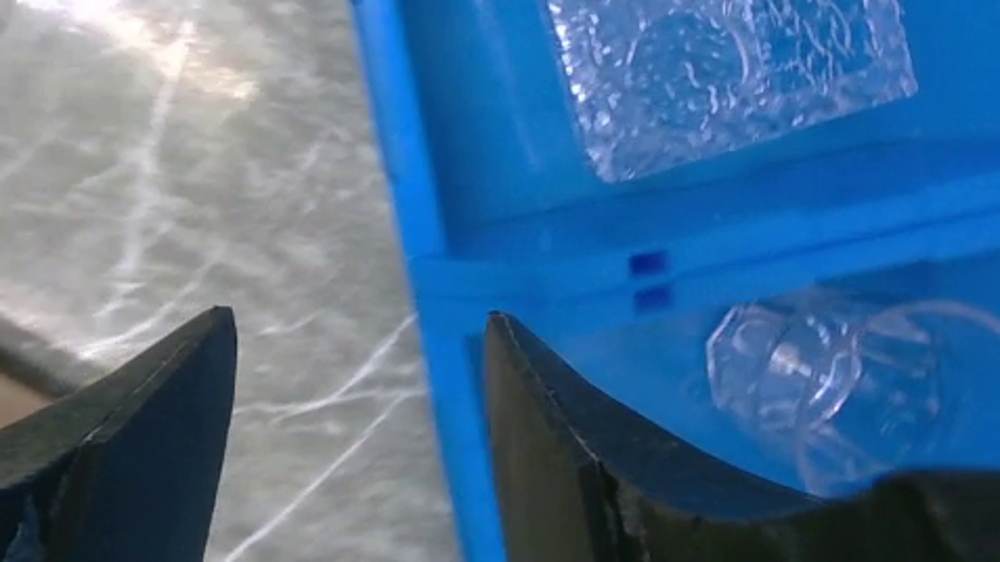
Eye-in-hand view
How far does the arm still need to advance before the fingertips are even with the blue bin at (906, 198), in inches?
3.0 in
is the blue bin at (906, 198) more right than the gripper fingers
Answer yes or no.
yes
